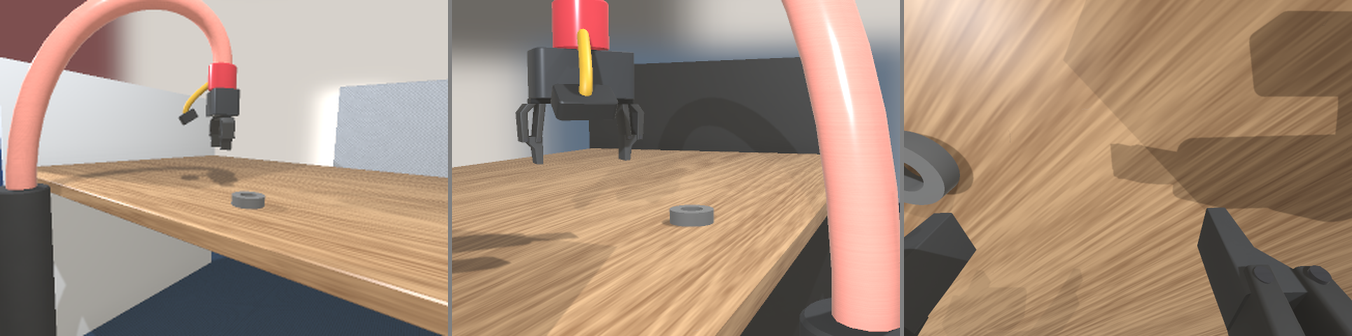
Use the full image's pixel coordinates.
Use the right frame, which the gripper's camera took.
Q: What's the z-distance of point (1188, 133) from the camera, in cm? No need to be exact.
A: 17 centimetres.
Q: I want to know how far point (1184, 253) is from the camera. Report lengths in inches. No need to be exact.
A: 10 inches.
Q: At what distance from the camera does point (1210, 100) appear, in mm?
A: 154 millimetres.
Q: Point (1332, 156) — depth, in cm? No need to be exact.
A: 18 centimetres.
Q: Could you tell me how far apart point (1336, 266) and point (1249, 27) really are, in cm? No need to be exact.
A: 34 centimetres.
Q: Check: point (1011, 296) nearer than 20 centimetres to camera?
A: No.
